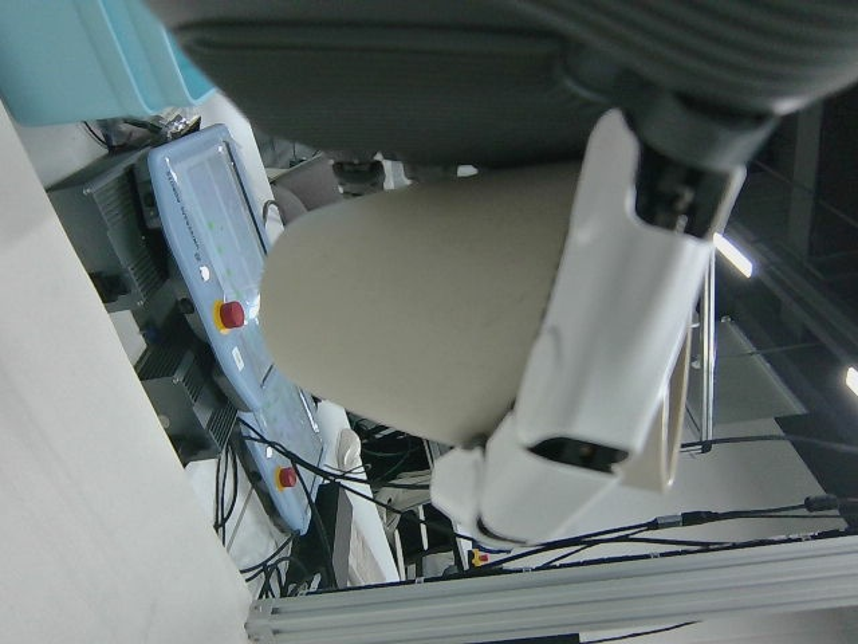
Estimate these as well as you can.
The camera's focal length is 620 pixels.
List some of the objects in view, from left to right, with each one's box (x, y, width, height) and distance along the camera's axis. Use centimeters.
- light blue plastic bin: [0, 0, 213, 125]; 41.9 cm
- aluminum profile beam: [247, 537, 611, 107]; 56.6 cm

